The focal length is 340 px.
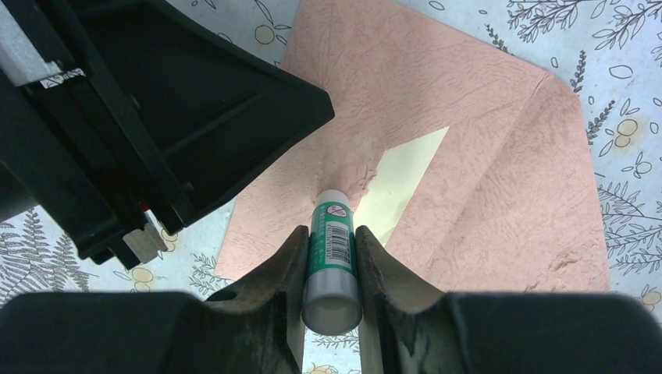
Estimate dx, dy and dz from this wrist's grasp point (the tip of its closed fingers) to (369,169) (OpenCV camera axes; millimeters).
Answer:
(18, -29, 18)

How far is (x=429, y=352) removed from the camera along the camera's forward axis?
1.70 inches

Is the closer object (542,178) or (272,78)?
(272,78)

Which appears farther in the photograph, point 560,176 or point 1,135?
point 560,176

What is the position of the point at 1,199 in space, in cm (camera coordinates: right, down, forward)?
(-8.2, 0.2, 8.3)

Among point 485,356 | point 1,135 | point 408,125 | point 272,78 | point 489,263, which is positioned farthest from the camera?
point 489,263

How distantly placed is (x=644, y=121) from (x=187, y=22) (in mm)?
196

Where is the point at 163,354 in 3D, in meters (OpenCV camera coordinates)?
(-0.016, 0.015, 0.031)

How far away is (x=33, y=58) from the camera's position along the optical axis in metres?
0.069

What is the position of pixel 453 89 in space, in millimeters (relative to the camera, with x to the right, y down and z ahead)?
(53, -46, 151)

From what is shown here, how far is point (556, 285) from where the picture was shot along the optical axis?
0.186 m

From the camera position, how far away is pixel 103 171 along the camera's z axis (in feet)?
0.290

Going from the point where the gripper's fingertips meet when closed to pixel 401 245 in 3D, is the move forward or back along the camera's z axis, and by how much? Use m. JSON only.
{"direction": "forward", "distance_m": 0.035}

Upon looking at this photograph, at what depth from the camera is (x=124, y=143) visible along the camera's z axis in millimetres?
90

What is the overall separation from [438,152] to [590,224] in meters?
0.085

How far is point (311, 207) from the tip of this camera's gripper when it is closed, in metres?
0.032

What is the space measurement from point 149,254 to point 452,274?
157 millimetres

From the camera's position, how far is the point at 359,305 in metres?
0.107

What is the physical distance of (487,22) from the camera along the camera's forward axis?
0.465 feet

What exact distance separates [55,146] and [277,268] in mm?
59

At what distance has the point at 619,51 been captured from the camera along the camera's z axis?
144 millimetres

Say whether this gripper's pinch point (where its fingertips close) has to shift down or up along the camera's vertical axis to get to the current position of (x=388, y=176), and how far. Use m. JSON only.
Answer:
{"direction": "up", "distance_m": 0.025}

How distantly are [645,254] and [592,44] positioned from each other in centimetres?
12.1

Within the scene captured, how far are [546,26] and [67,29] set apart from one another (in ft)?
0.549

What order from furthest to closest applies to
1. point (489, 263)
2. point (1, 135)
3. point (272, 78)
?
point (489, 263), point (272, 78), point (1, 135)

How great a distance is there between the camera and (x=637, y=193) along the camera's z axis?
16.9cm

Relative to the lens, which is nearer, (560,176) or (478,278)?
(560,176)
